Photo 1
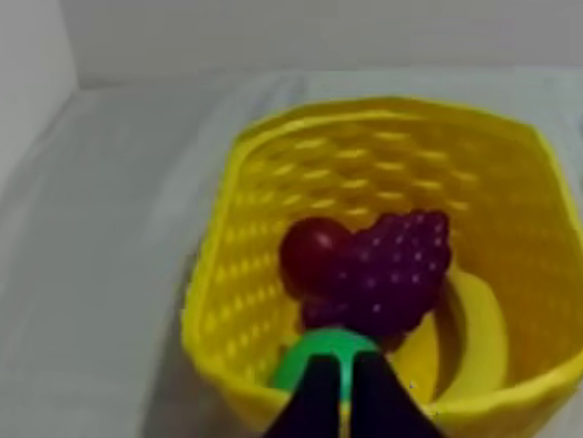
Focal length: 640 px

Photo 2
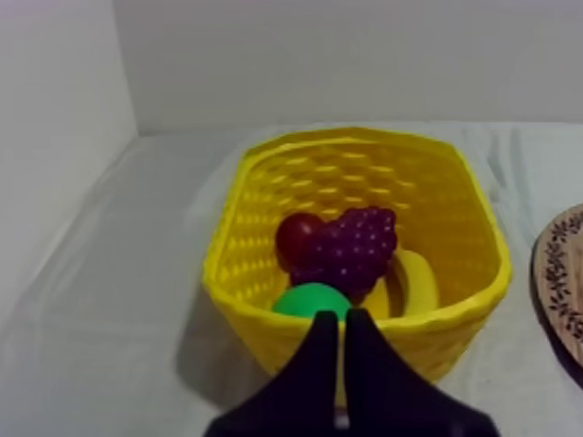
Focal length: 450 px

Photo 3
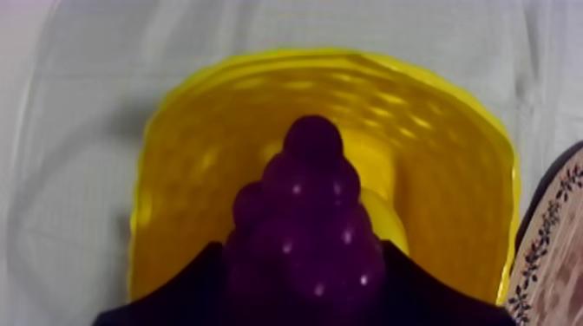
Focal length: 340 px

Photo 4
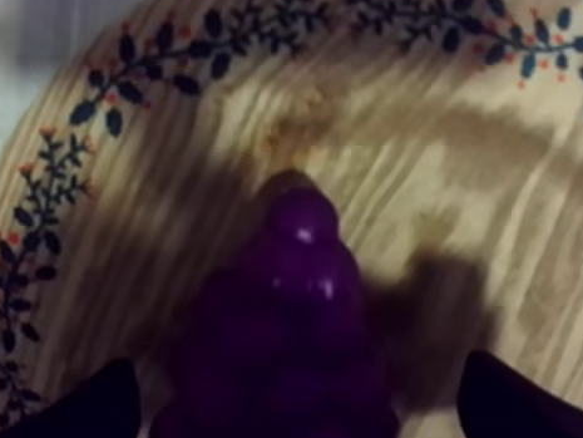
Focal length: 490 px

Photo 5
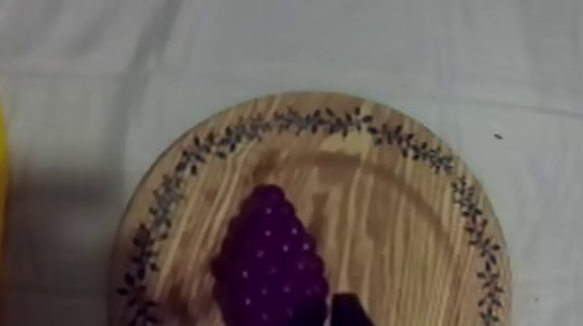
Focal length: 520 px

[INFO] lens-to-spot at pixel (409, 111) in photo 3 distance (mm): 197
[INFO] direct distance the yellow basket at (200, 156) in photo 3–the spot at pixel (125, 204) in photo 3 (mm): 130
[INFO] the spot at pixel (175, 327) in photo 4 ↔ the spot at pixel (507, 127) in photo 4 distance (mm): 121
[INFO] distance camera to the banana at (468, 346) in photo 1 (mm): 332
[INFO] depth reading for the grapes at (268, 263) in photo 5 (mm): 375
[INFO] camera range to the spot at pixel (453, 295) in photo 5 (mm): 398
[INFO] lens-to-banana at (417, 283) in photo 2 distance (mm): 338
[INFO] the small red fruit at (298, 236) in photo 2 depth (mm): 405
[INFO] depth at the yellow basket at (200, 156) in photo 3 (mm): 205
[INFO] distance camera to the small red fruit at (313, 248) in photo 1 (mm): 405
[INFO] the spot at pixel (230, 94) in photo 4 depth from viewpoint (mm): 134
